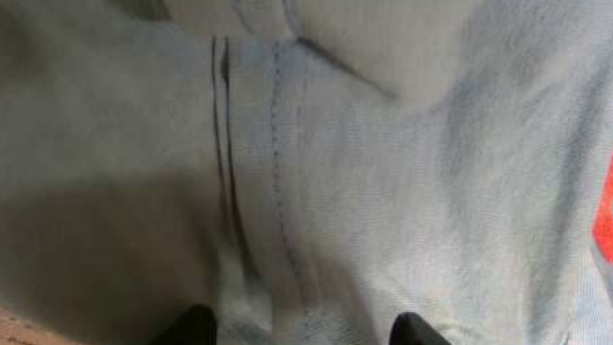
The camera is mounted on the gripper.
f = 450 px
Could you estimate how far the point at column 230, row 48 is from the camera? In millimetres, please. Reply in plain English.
The estimated depth of the point at column 230, row 48 from the camera is 85mm.
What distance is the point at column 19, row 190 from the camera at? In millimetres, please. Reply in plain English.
The image puts the point at column 19, row 190 at a depth of 78mm.
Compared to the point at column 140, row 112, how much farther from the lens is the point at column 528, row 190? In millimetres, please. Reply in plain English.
The point at column 528, row 190 is more remote from the camera than the point at column 140, row 112 by 26mm.
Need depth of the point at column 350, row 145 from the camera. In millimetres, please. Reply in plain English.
In camera coordinates, the point at column 350, row 145 has a depth of 99mm.
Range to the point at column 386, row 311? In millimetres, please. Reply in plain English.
From the lens, the point at column 386, row 311 is about 113mm away.
